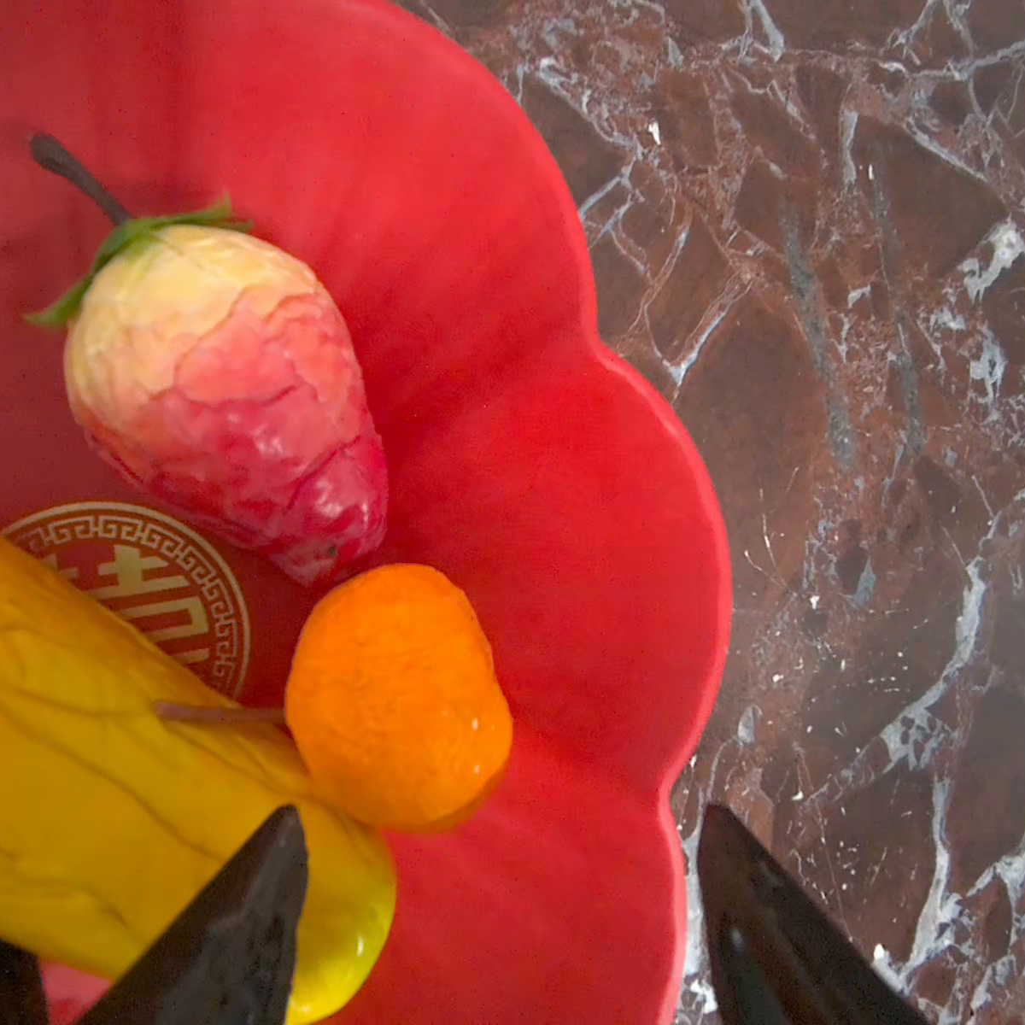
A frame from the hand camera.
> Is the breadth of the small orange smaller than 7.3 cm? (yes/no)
Yes
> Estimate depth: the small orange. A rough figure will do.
10 cm
